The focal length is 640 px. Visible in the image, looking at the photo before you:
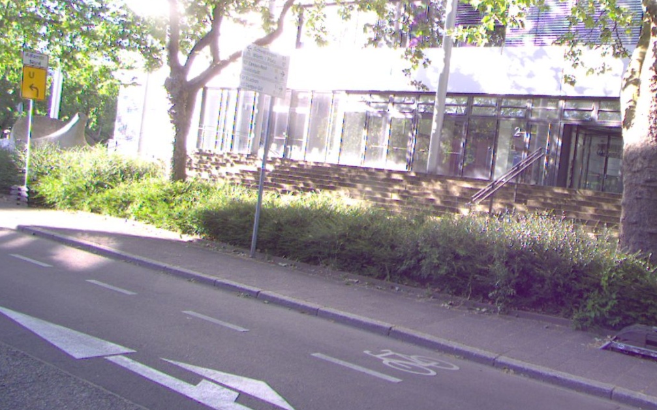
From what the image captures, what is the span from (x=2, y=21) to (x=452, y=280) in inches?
883

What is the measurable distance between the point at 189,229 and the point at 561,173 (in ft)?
45.0

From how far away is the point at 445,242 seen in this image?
9455 millimetres

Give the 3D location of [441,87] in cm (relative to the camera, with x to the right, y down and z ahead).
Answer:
(359, -359, 2009)

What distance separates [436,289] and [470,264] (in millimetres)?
696

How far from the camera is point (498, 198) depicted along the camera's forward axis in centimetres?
1723

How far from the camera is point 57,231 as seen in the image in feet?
43.0

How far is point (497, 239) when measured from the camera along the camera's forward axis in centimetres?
909

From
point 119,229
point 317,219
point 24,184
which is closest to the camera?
point 317,219

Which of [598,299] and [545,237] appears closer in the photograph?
[598,299]

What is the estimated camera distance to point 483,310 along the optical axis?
8.71 meters

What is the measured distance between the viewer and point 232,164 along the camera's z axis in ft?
82.0

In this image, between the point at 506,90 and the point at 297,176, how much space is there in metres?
8.07

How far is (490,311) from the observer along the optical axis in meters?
8.66

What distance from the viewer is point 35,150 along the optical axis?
62.7ft

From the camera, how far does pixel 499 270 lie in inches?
326

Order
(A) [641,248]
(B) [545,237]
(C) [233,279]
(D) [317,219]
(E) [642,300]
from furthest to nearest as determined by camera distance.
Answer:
(D) [317,219], (C) [233,279], (B) [545,237], (A) [641,248], (E) [642,300]

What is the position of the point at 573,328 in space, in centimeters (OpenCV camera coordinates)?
(313, 154, 785)

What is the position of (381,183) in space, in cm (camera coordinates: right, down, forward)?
(169, -64, 1997)

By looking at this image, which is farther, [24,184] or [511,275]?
[24,184]

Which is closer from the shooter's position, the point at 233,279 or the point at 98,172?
the point at 233,279

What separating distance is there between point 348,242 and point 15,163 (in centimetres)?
1034

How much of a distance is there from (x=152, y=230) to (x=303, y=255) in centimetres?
415
